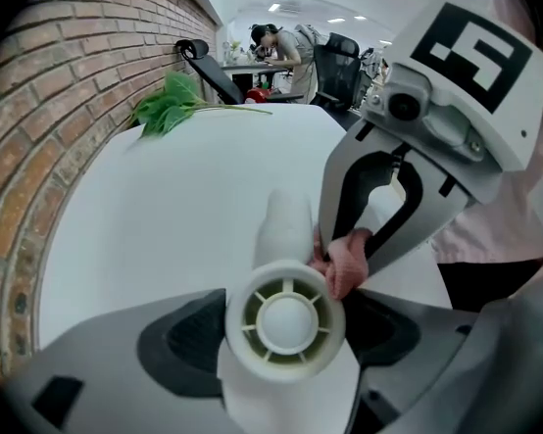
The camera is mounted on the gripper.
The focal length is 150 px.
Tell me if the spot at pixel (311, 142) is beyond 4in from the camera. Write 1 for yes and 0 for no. 1
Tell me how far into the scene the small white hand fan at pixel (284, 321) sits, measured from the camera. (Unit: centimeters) Roughly 6cm from the viewpoint.
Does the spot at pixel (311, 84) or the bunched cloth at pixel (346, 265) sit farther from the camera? I'd go with the spot at pixel (311, 84).
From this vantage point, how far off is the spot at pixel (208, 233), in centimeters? Maybe 14cm.
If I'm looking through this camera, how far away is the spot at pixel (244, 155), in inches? Looks like 8in.
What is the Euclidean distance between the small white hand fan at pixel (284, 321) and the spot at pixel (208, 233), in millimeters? Just about 106mm.
